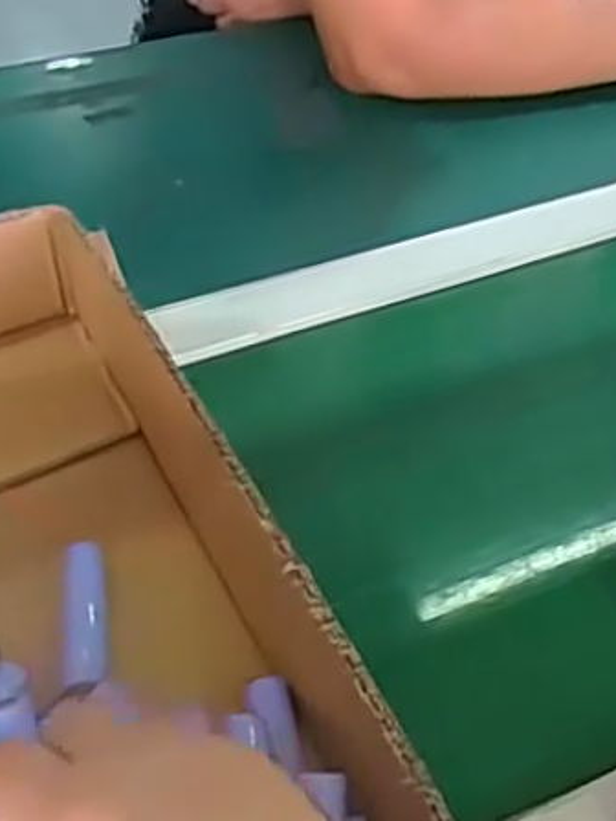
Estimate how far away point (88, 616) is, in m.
0.442
